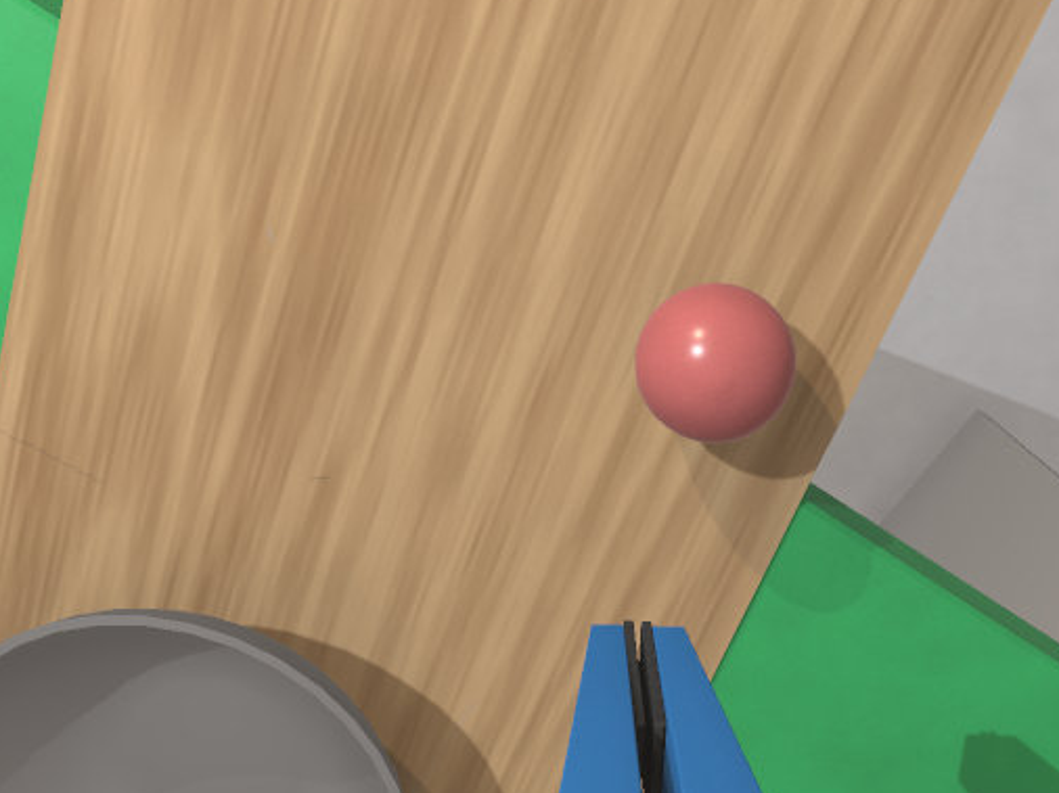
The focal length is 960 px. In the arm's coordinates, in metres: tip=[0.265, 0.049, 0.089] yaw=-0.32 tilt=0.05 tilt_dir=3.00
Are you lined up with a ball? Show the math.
Ball: at (714, 363)
Spot straight below the gripper: (628, 378)
Offset right in the picture ≈ 0.019 m
Offset up in the picture ≈ 0.015 m
Picture right, in the arm's axes = (cos(yaw), sin(yaw)) = (cos(-0.32), sin(-0.32)) = (0.949, -0.315)
Picture up, in the arm's axes = (-sin(yaw), cos(yaw)) = (0.315, 0.949)
Move = offset right * picture right + offset up * picture up = 0.019 * (0.949, -0.315) + 0.015 * (0.315, 0.949) = (0.023, 0.008) m
Target = tip + move = (0.265, 0.049) + (0.023, 0.008) = (0.288, 0.057) m
Distance to move = sqrt(0.023^2 + 0.008^2) = 0.024 m
Lined up (within 0.02 m)? 0.024 >= 0.02, so no
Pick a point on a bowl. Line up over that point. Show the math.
Bowl: at (160, 787)
Spot straight below the gripper: (628, 378)
Offset right in the picture ≈ -0.146 m
Offset up in the picture ≈ -0.143 m
Picture right, in the arm's axes = (cos(yaw), sin(yaw)) = (cos(-0.32), sin(-0.32)) = (0.949, -0.315)
Picture up, in the arm's axes = (-sin(yaw), cos(yaw)) = (0.315, 0.949)
Move = offset right * picture right + offset up * picture up = -0.146 * (0.949, -0.315) + (-0.143) * (0.315, 0.949) = (-0.184, -0.090) m
Target = tip + move = (0.265, 0.049) + (-0.184, -0.090) = (0.081, -0.041) m
Distance to move = sqrt((-0.184)^2 + (-0.090)^2) = 0.205 m
Lined up before moving (within 0.02 m)? 0.205 >= 0.02, so no
